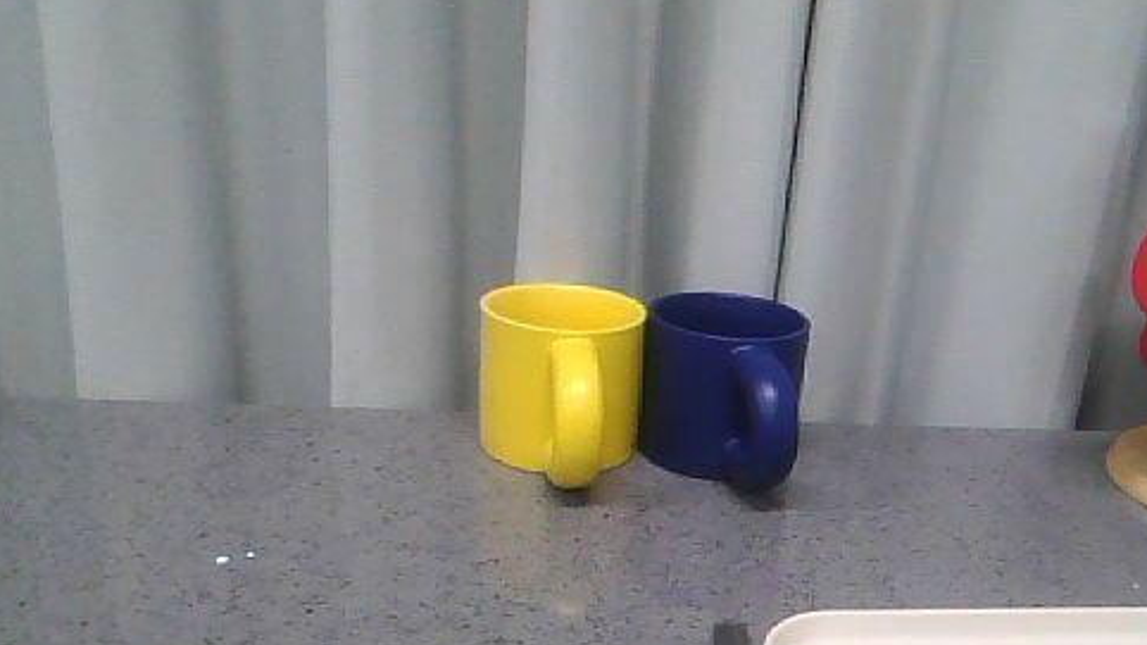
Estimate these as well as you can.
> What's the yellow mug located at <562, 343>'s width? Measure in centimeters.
Approx. 8.2 cm
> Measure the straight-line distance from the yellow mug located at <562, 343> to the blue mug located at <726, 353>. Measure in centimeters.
Approx. 8.3 cm
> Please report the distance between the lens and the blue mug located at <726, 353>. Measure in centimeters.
Approx. 58.9 cm
